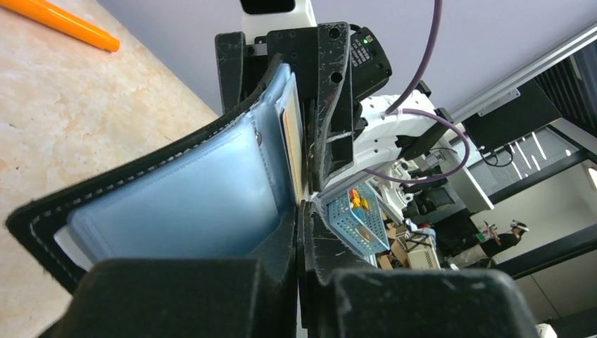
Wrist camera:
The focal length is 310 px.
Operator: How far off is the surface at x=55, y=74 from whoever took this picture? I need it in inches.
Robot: I'd say 17.5 inches.
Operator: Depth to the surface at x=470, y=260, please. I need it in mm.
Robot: The surface at x=470, y=260 sits about 4045 millimetres away.
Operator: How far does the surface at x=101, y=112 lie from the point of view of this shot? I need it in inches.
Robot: 18.7 inches, roughly.
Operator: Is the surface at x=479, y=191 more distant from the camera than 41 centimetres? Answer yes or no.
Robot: yes
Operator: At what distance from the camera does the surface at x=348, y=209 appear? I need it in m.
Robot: Close to 0.885 metres.
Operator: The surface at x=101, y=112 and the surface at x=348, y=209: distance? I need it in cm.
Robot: It's about 64.1 centimetres.
